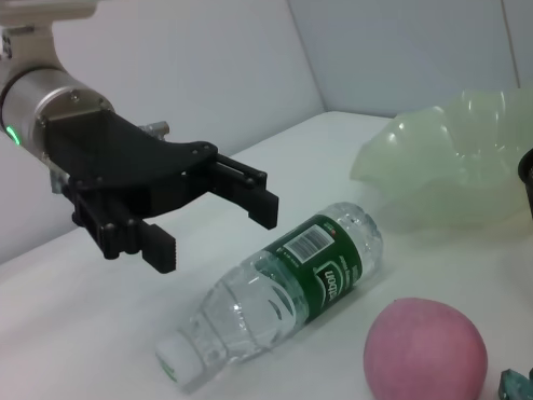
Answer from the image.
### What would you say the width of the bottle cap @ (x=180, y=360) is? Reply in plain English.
I'd estimate 0.023 meters.

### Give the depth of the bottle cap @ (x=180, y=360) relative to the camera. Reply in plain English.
About 0.418 meters from the camera.

